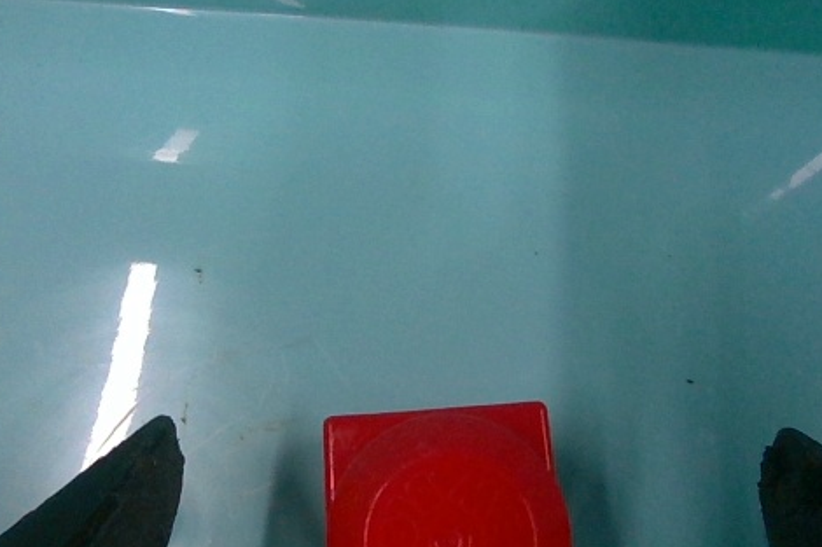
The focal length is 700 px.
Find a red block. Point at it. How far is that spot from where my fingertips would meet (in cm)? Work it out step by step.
Where the fingertips would meet: pixel (468, 449), depth ≈ 10.1 cm
Red block: pixel (445, 537), depth ≈ 7.3 cm
Forward = object depth - fingertip depth = 7.3 - 10.1 = -2.8 cm
Right of the fingertips ≈ -0.5 cm
Down from the fingertips ≈ 0.3 cm
Total distance = √(forward² + right² + down²) = √((-2.8)² + (-0.5)² + 0.3²) = 2.9 cm
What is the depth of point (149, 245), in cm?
13.6
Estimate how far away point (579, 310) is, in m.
0.13
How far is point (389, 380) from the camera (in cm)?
12.9
